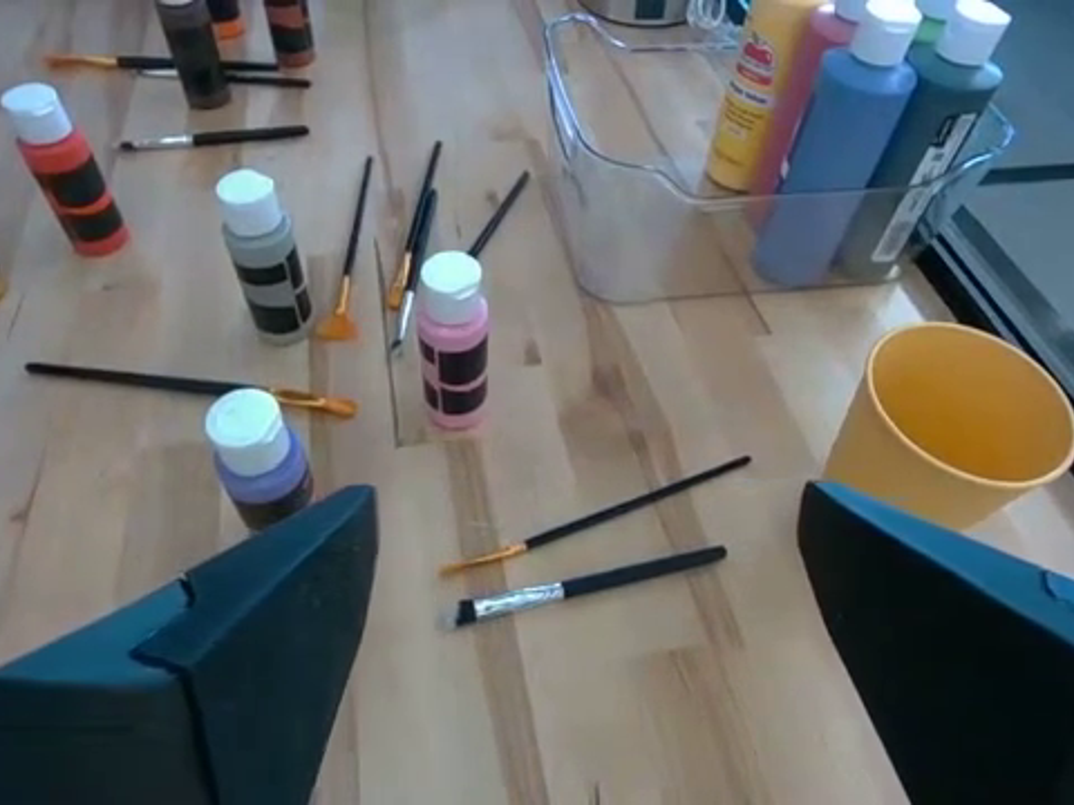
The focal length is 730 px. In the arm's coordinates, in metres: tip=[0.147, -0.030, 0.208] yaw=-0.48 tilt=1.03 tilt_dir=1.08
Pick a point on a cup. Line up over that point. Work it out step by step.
Cup: at (956, 437)
Going straight down, the gripper lands at: (553, 796)
Error right in the image ≈ 0.185 m
Error up in the image ≈ 0.138 m
Image right, in the arm's axes = (cos(yaw), sin(yaw)) = (cos(-0.48), sin(-0.48)) = (0.887, -0.462)
Image up, in the arm's axes = (-sin(yaw), cos(yaw)) = (0.462, 0.887)
Move = error right · image right + error up · image up = 0.185 · (0.887, -0.462) + 0.138 · (0.462, 0.887) = (0.228, 0.037) m
New position = tip + move = (0.147, -0.030) + (0.228, 0.037) = (0.375, 0.007) m
Length of the move = √(0.228² + 0.037²) = 0.231 m
Lined up before the move (within 0.02 m)? 0.231 ≥ 0.02, so no
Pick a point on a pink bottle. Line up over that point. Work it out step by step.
Pink bottle: at (455, 323)
Going straight down, the gripper lands at: (553, 796)
Error right in the image ≈ -0.045 m
Error up in the image ≈ 0.176 m
Image right, in the arm's axes = (cos(yaw), sin(yaw)) = (cos(-0.48), sin(-0.48)) = (0.887, -0.462)
Image up, in the arm's axes = (-sin(yaw), cos(yaw)) = (0.462, 0.887)
Move = error right · image right + error up · image up = -0.045 · (0.887, -0.462) + 0.176 · (0.462, 0.887) = (0.041, 0.177) m
New position = tip + move = (0.147, -0.030) + (0.041, 0.177) = (0.188, 0.147) m
Length of the move = √(0.041² + 0.177²) = 0.182 m
Lined up before the move (within 0.02 m)? 0.182 ≥ 0.02, so no
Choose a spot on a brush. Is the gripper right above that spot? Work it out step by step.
Brush: at (558, 533)
Going straight down, the gripper lands at: (553, 796)
Error right in the image ≈ 0.003 m
Error up in the image ≈ 0.113 m
Image right, in the arm's axes = (cos(yaw), sin(yaw)) = (cos(-0.48), sin(-0.48)) = (0.887, -0.462)
Image up, in the arm's axes = (-sin(yaw), cos(yaw)) = (0.462, 0.887)
Move = error right · image right + error up · image up = 0.003 · (0.887, -0.462) + 0.113 · (0.462, 0.887) = (0.055, 0.099) m
New position = tip + move = (0.147, -0.030) + (0.055, 0.099) = (0.202, 0.069) m
Length of the move = √(0.055² + 0.099²) = 0.113 m
Lined up (within 0.02 m)? 0.113 ≥ 0.02, so no
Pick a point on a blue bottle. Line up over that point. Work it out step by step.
Blue bottle: at (867, 77)
Going straight down, the gripper lands at: (553, 796)
Error right in the image ≈ 0.157 m
Error up in the image ≈ 0.300 m
Image right, in the arm's axes = (cos(yaw), sin(yaw)) = (cos(-0.48), sin(-0.48)) = (0.887, -0.462)
Image up, in the arm's axes = (-sin(yaw), cos(yaw)) = (0.462, 0.887)
Move = error right · image right + error up · image up = 0.157 · (0.887, -0.462) + 0.300 · (0.462, 0.887) = (0.278, 0.194) m
New position = tip + move = (0.147, -0.030) + (0.278, 0.194) = (0.425, 0.164) m
Length of the move = √(0.278² + 0.194²) = 0.339 m
Lined up before the move (within 0.02 m)? 0.339 ≥ 0.02, so no
